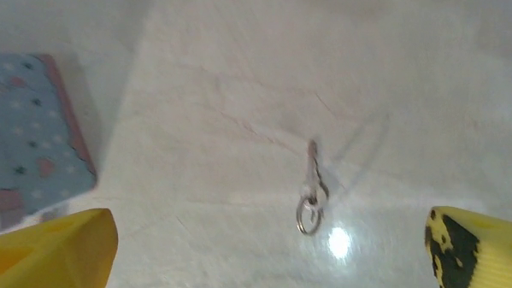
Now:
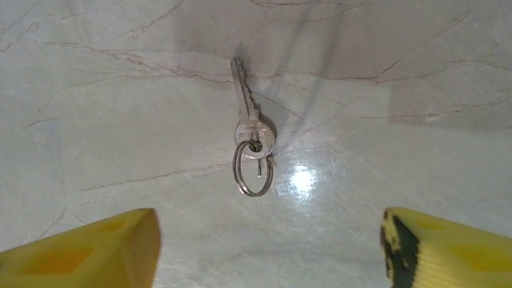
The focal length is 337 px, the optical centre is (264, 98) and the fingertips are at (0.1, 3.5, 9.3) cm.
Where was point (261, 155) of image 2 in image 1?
[315, 208]
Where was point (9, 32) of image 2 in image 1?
[174, 91]
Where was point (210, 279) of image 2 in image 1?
out of view
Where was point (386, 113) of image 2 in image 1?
[405, 200]
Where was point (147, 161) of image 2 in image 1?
[237, 193]
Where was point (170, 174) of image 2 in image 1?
[250, 205]
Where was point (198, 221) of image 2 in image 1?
[261, 243]
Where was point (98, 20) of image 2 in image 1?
[232, 98]
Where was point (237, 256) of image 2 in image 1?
[281, 276]
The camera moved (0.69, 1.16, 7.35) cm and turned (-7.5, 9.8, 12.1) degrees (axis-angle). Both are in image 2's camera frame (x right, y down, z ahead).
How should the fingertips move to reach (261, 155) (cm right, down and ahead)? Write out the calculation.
Match in image 1: (315, 208)
Lens distortion: small
With the camera's turn undone = (315, 208) rotated by (7.5, -9.8, -12.1) degrees = (273, 153)
Shift in x = 273 - 261 = 12 px
Pixels from centre = 273 - 264 = 9 px
Depth = (focal length * move right - pixels from centre * move ahead) / shift = (337 * 0.69 - 9 * 7.35) / 12 = (232.53 - 66.15) / 12 = 166.38 / 12 = 13.9 cm
Right of the camera = (x - centre x) * depth / focal length = (261 - 264) * 13.9 / 337 = -0.1 cm
Down from the camera = (y - centre y) * depth / focal length = (155 - 98) * 13.9 / 337 = 2.4 cm
Offset = (right, down, depth) - fingertips = (-0.1, 2.4, 13.9) - (0.1, 3.5, 9.3) = (-0.2, -1.1, 4.6) cm
Between the fingers? no
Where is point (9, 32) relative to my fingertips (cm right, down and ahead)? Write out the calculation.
Match in image 1: (174, 91)
Lens distortion: small
With the camera's turn undone = (174, 91) rotated by (7.5, -9.8, -12.1) degrees = (104, 72)
Shift in x = 104 - 9 = 95 px
Pixels from centre = 104 - 264 = -160 px
Depth = (focal length * move right - pixels from centre * move ahead) / shift = (337 * 0.69 - (-160) * 7.35) / 95 = (232.53 - (-1176)) / 95 = 1408.53 / 95 = 14.8 cm
Right of the camera = (x - centre x) * depth / focal length = (9 - 264) * 14.8 / 337 = -11.2 cm
Down from the camera = (y - centre y) * depth / focal length = (32 - 98) * 14.8 / 337 = -2.9 cm
Offset = (right, down, depth) - fingertips = (-11.2, -2.9, 14.8) - (0.1, 3.5, 9.3) = (-11.3, -6.4, 5.5) cm
Between the fingers? no
